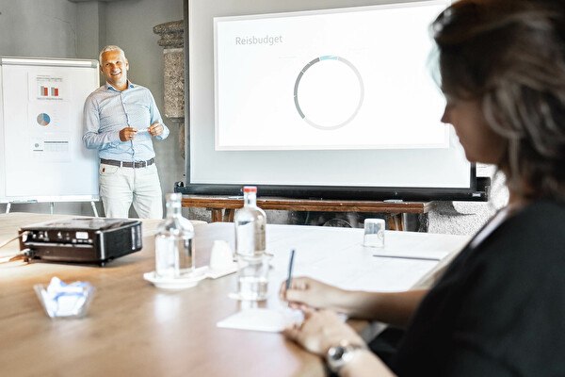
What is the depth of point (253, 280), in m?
1.30
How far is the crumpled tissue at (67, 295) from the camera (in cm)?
113.0
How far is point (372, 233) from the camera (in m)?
1.95
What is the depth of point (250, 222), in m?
1.71
